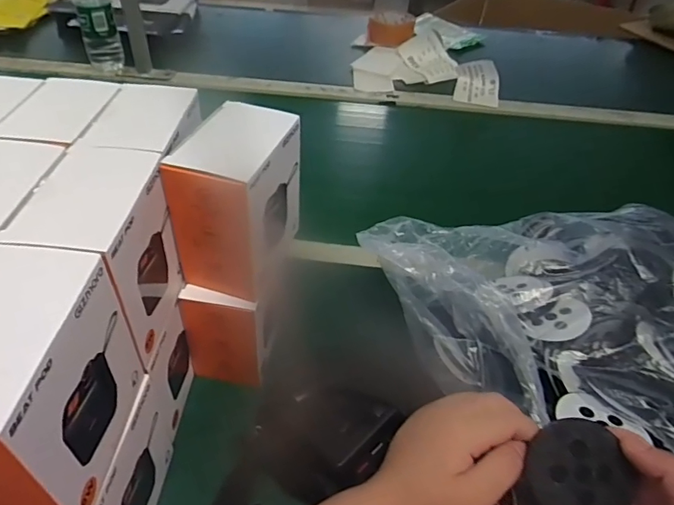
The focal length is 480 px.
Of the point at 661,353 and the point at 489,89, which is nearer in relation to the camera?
the point at 661,353

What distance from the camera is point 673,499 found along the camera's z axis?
0.902ft

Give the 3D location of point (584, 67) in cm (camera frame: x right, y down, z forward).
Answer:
(58.7, -44.3, 117.2)

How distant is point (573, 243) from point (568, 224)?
0.036 m

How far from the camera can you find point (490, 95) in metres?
0.918

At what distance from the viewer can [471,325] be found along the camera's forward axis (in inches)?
16.68

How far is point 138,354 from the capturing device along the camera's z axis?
0.300m

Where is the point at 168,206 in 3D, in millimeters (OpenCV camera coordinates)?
(-118, -32, 324)

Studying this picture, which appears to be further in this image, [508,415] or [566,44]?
[566,44]

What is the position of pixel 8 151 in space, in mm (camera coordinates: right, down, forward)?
(-216, -66, 298)

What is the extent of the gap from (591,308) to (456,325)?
0.123 m

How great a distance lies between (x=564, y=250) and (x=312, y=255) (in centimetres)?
27.2

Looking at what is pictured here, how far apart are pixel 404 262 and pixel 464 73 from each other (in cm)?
65.5

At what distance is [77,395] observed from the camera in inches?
8.84

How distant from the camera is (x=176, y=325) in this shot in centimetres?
37.3

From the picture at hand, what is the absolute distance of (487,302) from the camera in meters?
0.395

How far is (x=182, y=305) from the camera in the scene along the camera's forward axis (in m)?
0.370

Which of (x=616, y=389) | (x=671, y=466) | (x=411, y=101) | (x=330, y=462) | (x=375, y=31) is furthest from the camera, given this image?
(x=375, y=31)

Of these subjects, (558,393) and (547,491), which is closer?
(547,491)

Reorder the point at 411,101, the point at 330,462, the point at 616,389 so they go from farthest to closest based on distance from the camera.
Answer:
the point at 411,101 → the point at 616,389 → the point at 330,462

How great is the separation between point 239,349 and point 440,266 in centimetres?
18.8

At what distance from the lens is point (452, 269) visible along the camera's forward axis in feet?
1.365

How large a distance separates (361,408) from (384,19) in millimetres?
994
